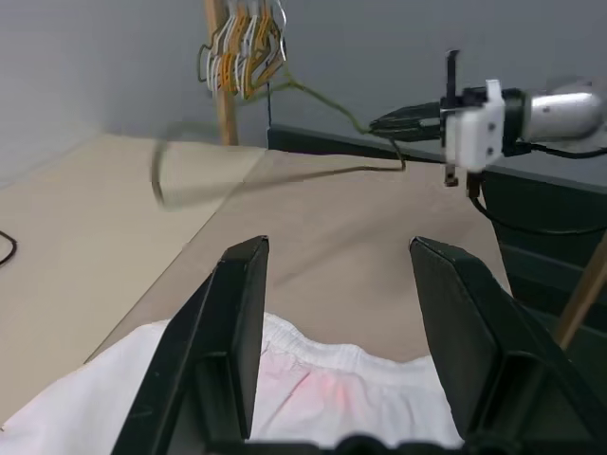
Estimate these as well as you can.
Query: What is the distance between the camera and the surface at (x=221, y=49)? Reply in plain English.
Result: I'd estimate 60.4 cm.
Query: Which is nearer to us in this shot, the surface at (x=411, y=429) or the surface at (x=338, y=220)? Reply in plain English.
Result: The nearer one is the surface at (x=411, y=429).
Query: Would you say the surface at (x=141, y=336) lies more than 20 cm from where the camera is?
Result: Yes
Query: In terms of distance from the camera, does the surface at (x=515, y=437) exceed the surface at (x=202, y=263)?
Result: No
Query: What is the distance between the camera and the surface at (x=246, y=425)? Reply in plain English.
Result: Depth: 7.2 cm.
